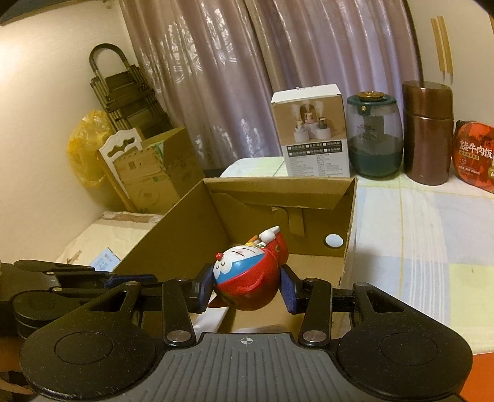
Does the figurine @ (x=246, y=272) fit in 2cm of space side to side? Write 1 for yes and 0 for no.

0

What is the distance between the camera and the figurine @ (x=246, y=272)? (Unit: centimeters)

Roughly 11.8cm from the viewpoint.

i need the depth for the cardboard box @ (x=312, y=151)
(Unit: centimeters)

42.0cm, roughly.

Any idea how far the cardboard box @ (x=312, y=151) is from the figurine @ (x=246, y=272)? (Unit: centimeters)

36.0cm

